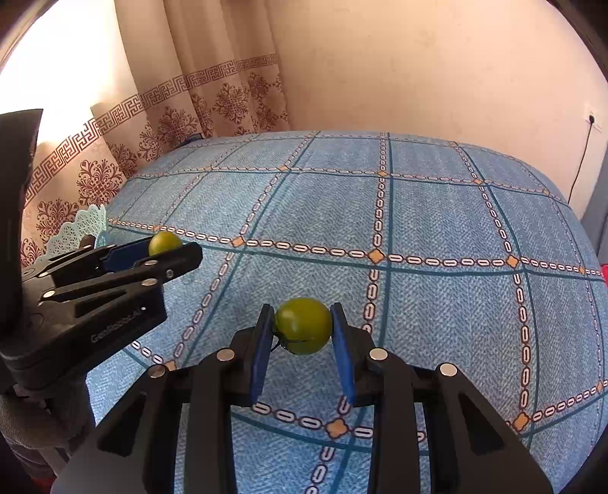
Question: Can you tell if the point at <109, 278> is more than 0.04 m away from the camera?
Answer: yes

